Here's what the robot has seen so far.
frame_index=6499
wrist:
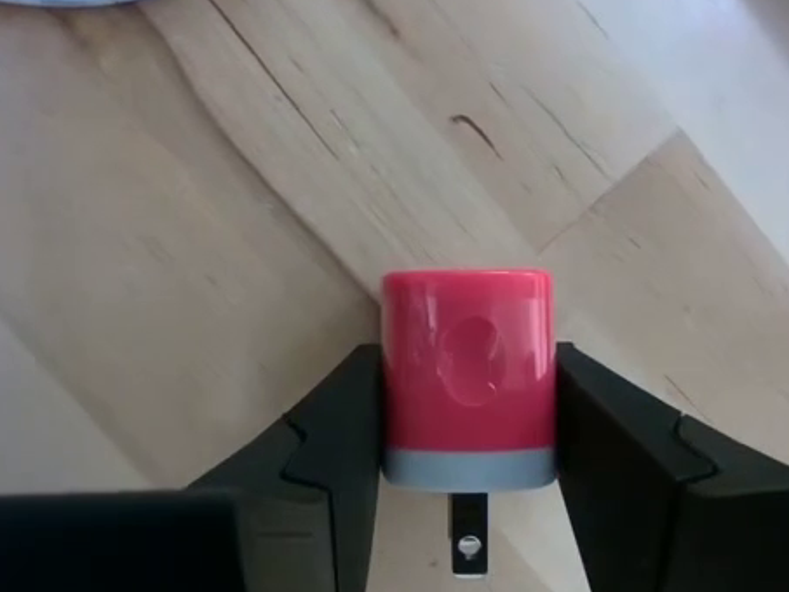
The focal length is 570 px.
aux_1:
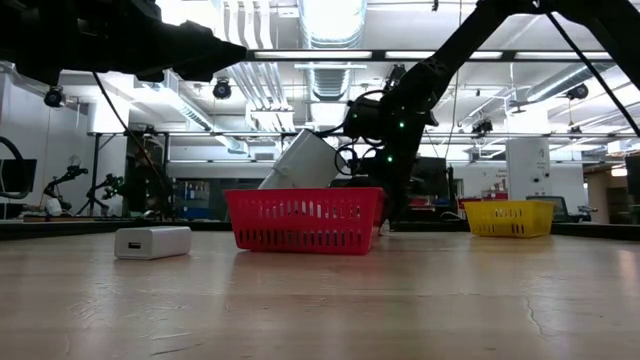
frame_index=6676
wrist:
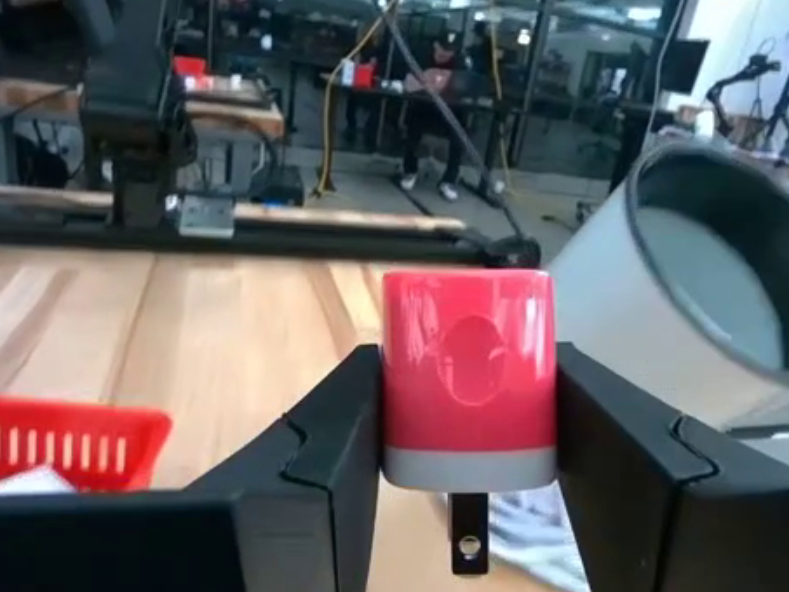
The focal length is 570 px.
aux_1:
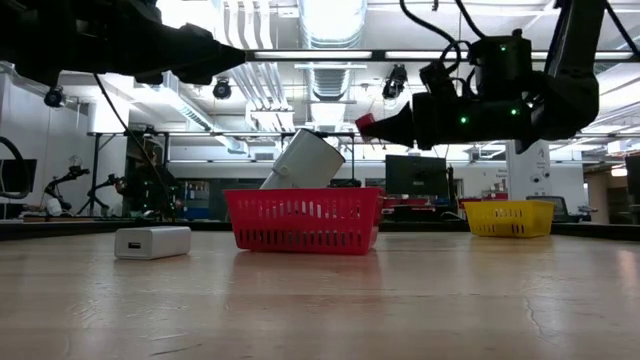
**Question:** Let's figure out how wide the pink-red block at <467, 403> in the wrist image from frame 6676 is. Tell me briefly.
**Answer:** The pink-red block at <467, 403> in the wrist image from frame 6676: about 3 cm.

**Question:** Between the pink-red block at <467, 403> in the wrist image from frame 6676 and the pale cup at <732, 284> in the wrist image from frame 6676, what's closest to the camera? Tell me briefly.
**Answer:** The pink-red block, by the look of it.

